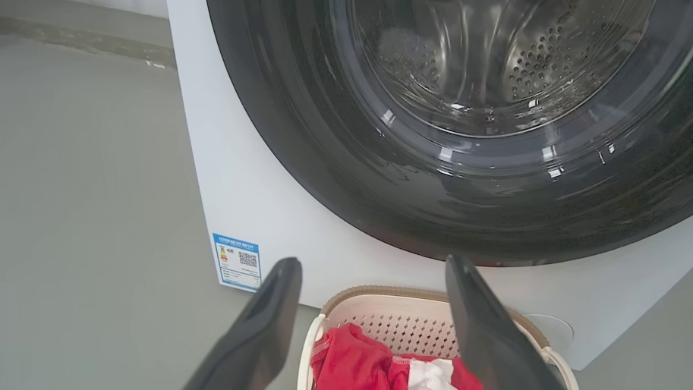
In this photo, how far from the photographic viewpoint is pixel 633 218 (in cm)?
32.3

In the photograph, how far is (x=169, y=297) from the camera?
1.742ft

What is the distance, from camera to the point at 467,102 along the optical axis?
1.209ft

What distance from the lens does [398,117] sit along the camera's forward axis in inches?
15.18

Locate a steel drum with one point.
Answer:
(494,40)

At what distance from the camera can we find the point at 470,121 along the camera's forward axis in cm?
37.4

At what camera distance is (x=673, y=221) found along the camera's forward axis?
303mm

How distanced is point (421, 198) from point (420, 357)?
0.240 metres

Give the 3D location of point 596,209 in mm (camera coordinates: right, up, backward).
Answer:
(244, -13, -340)

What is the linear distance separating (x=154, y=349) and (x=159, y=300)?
0.247ft

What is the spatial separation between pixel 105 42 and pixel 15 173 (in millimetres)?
506

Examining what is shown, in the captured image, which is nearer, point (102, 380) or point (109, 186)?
point (102, 380)

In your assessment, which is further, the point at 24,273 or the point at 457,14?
the point at 24,273

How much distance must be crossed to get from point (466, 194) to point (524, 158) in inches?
2.65

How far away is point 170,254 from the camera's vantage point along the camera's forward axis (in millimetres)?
587

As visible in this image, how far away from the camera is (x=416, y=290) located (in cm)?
45.8

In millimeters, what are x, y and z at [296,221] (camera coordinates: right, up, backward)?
(-61, -34, -463)

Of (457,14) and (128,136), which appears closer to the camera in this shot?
(457,14)
